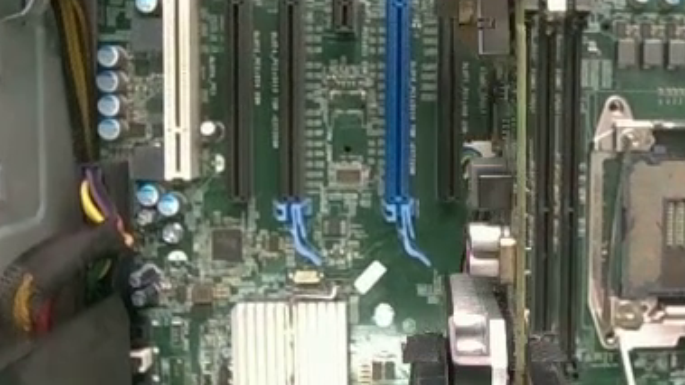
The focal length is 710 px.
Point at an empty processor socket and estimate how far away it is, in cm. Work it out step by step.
Location: (680, 223)
Opposite edges: (675, 347), (682, 119)
Apparent span = sqrt((682 - 675)^2 + (347 - 119)^2) = 228 px
Actual span: about 9.0 cm
Depth = focal length * actual span / apparent span = 710 * 9.0 / 228 = 28.0 cm
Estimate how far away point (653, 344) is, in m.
0.277
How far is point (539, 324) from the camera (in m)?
0.284
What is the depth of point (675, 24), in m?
0.285
